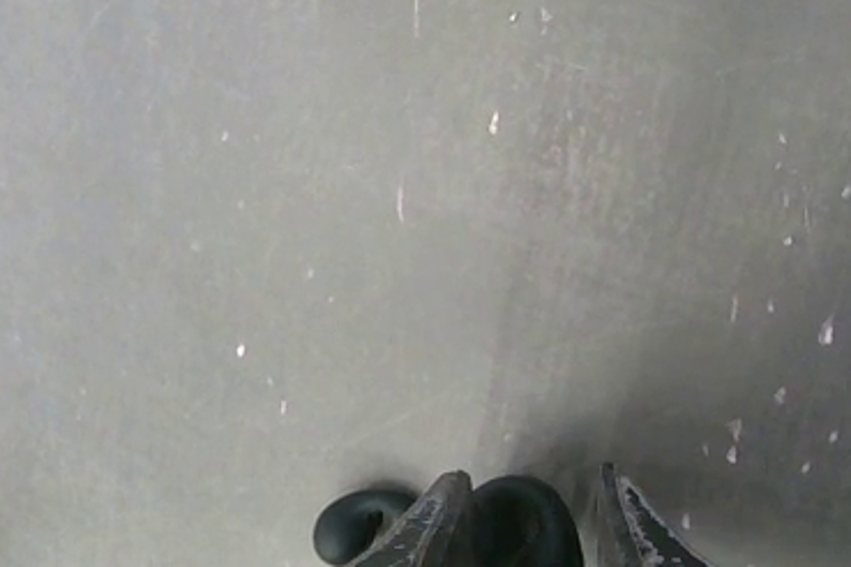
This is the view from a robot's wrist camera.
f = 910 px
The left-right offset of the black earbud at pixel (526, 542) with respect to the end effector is 0.002 m left.
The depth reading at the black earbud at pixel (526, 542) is 0.156 m.
